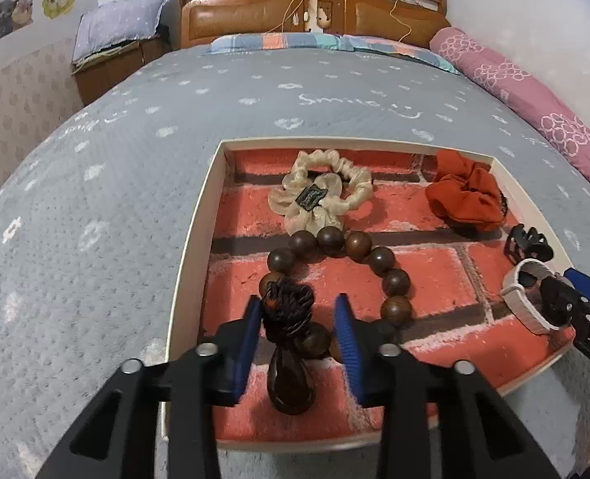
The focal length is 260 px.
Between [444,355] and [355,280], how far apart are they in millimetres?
80

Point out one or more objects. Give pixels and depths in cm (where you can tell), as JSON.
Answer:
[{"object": "bedside cabinet", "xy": [106, 66]}, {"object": "shallow white tray", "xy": [191, 240], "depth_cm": 15.0}, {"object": "orange scrunchie", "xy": [461, 196], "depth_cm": 17.7}, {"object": "pink rolled blanket", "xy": [546, 99]}, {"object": "dark tassel", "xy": [287, 311], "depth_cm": 11.8}, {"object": "grey quilt", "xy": [89, 206], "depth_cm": 21.8}]

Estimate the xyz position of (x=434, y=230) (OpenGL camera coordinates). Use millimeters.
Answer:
(121, 8, -200)

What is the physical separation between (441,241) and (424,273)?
42mm

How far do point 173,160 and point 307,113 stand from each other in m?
0.211

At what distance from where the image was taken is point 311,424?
4.28 inches

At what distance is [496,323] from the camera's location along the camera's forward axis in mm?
140

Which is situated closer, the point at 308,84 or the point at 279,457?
the point at 279,457

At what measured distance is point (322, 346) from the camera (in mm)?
127

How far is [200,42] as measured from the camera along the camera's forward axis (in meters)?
1.140

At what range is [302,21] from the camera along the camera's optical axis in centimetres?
111.1

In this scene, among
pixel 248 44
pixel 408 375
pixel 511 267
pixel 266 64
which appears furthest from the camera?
pixel 248 44

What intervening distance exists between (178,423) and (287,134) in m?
0.321

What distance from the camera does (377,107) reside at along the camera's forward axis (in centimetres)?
40.2

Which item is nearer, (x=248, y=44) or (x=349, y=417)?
(x=349, y=417)

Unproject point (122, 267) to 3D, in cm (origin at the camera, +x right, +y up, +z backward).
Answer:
(-13.8, -2.3, -17.1)

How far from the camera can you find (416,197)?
0.228 m

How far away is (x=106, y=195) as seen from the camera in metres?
0.230
